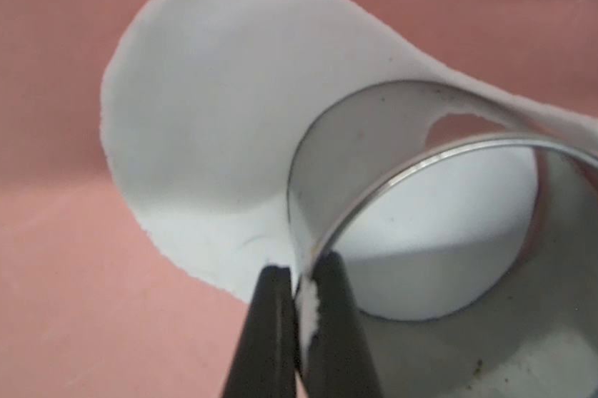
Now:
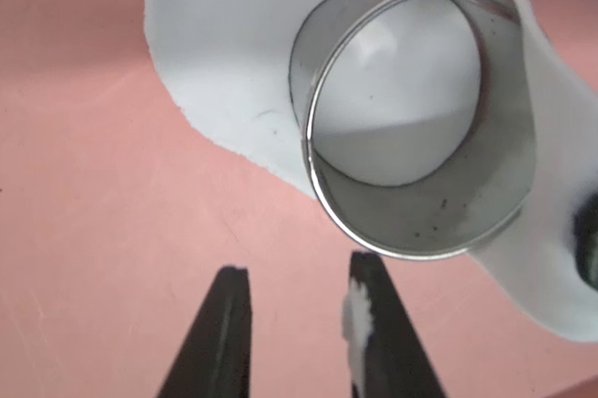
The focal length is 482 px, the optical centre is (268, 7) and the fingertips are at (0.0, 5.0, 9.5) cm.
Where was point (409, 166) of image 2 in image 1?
[434, 297]
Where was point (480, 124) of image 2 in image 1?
[532, 253]
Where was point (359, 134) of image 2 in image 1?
[373, 261]
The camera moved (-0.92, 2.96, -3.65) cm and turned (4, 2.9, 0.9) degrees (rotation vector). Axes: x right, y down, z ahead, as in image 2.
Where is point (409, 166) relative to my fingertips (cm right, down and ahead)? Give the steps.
In image 1: (434, 297)
Lens distortion: small
Without the rotation = (434, 297) rotated by (-4, -2.9, -0.9) degrees = (419, 337)
Parallax in y = 337 − 166 = 171 px
Pixels from centre = 337 − 7 = 330 px
Depth = (focal length × move down − pixels from centre × move ahead) ÷ parallax = (482 × 2.96 − 330 × (-3.65)) ÷ 171 = (1426.72 − (-1204.5)) ÷ 171 = 2631.22 ÷ 171 = 15.4 cm
Right of the camera ≈ 4.5 cm
Down from the camera ≈ 4.8 cm
Offset = (right, down, depth) − fingertips = (4.5, 4.8, 15.4) − (0.0, 5.0, 9.5) = (4.5, -0.2, 5.9) cm
Between the fingers? no
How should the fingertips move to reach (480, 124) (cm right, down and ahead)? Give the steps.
In image 1: (532, 253)
Lens distortion: small
Without the rotation = (532, 253) rotated by (-4, -2.9, -0.9) degrees = (515, 286)
Parallax in y = 286 − 124 = 162 px
Pixels from centre = 286 − 7 = 279 px
Depth = (focal length × move down − pixels from centre × move ahead) ÷ parallax = (482 × 2.96 − 279 × (-3.65)) ÷ 162 = (1426.72 − (-1018.35)) ÷ 162 = 2445.07 ÷ 162 = 15.1 cm
Right of the camera ≈ 6.6 cm
Down from the camera ≈ 3.4 cm
Offset = (right, down, depth) − fingertips = (6.6, 3.4, 15.1) − (0.0, 5.0, 9.5) = (6.6, -1.6, 5.6) cm
Between the fingers? no
